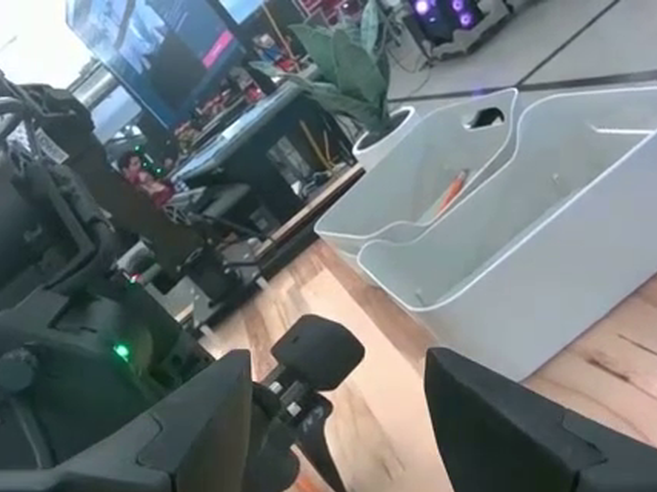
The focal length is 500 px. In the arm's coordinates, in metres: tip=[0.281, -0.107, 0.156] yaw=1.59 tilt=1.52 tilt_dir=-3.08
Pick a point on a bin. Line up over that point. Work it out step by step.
Bin: pixel (594, 206)
Where the gripper would land: below the image
Offset right in the image ≈ 0.117 m
Offset up in the image ≈ 0.167 m
Image right, in the arm's axes = (cos(yaw), sin(yaw)) = (cos(1.59), sin(1.59)) = (-0.019, 1.000)
Image up, in the arm's axes = (-sin(yaw), cos(yaw)) = (-1.000, -0.019)
Move = offset right × image right + offset up × image up = 0.117 × (-0.019, 1.000) + 0.167 × (-1.000, -0.019) = (-0.169, 0.114) m
Target = tip + move = (0.281, -0.107) + (-0.169, 0.114) = (0.112, 0.007) m
Length of the move = √((-0.169)² + 0.114²) = 0.204 m
Lined up before the move (within 0.02 m)? 0.204 ≥ 0.02, so no
